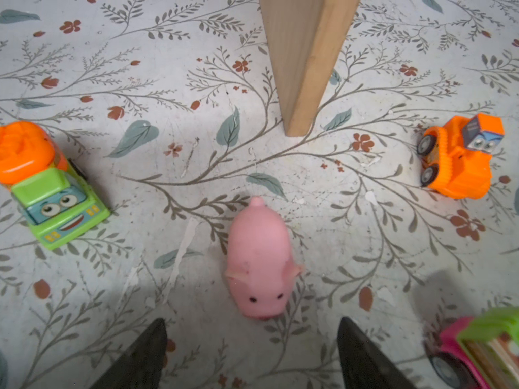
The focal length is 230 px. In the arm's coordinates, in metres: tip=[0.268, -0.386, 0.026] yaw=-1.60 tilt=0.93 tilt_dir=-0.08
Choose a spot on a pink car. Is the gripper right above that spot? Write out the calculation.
Pink car: at (454, 367)
Spot straight below the gripper: (247, 332)
Error right in the picture ≈ 0.086 m
Error up in the picture ≈ -0.012 m
Picture right, in the arm's axes = (cos(yaw), sin(yaw)) = (cos(-1.60), sin(-1.60)) = (-0.029, -1.000)
Picture up, in the arm's axes = (-sin(yaw), cos(yaw)) = (1.000, -0.029)
Move = error right × picture right + error up × picture up = 0.086 × (-0.029, -1.000) + (-0.012) × (1.000, -0.029) = (-0.014, -0.086) m
New position = tip + move = (0.268, -0.386) + (-0.014, -0.086) = (0.254, -0.472) m
Length of the move = √((-0.014)² + (-0.086)²) = 0.087 m
Lined up (within 0.02 m)? 0.087 ≥ 0.02, so no
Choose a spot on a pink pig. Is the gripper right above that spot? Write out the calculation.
Pink pig: at (261, 272)
Spot straight below the gripper: (247, 332)
Error right in the picture ≈ 0.004 m
Error up in the picture ≈ 0.021 m
Picture right, in the arm's axes = (cos(yaw), sin(yaw)) = (cos(-1.60), sin(-1.60)) = (-0.029, -1.000)
Picture up, in the arm's axes = (-sin(yaw), cos(yaw)) = (1.000, -0.029)
Move = error right × picture right + error up × picture up = 0.004 × (-0.029, -1.000) + 0.021 × (1.000, -0.029) = (0.021, -0.005) m
New position = tip + move = (0.268, -0.386) + (0.021, -0.005) = (0.289, -0.391) m
Length of the move = √(0.021² + (-0.005)²) = 0.022 m
Lined up (within 0.02 m)? 0.022 ≥ 0.02, so no
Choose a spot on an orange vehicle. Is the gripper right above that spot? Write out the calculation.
Orange vehicle: at (456, 147)
Spot straight below the gripper: (247, 332)
Error right in the picture ≈ 0.117 m
Error up in the picture ≈ 0.086 m
Picture right, in the arm's axes = (cos(yaw), sin(yaw)) = (cos(-1.60), sin(-1.60)) = (-0.029, -1.000)
Picture up, in the arm's axes = (-sin(yaw), cos(yaw)) = (1.000, -0.029)
Move = error right × picture right + error up × picture up = 0.117 × (-0.029, -1.000) + 0.086 × (1.000, -0.029) = (0.083, -0.119) m
New position = tip + move = (0.268, -0.386) + (0.083, -0.119) = (0.351, -0.505) m
Length of the move = √(0.083² + (-0.119)²) = 0.145 m
Lined up (within 0.02 m)? 0.145 ≥ 0.02, so no
